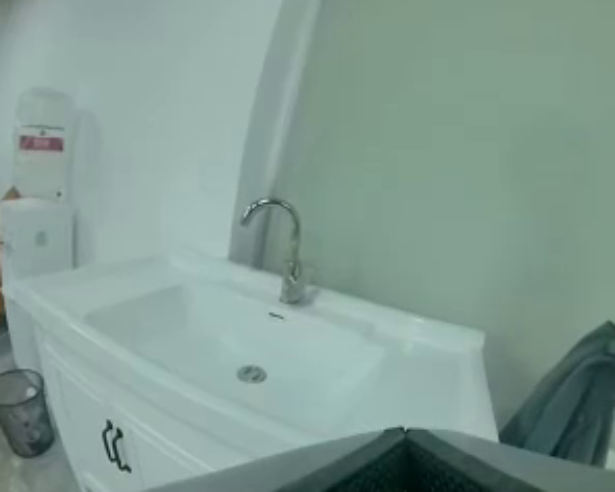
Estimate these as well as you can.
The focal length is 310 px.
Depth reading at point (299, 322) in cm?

79.2

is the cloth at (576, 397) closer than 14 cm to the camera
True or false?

False.

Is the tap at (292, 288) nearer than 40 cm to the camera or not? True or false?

False.

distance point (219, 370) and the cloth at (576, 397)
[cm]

75.3

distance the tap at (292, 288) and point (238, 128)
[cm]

51.6

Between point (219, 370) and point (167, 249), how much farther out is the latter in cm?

40.1

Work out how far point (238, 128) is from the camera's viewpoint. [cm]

96.9

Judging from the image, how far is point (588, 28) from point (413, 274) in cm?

95.9

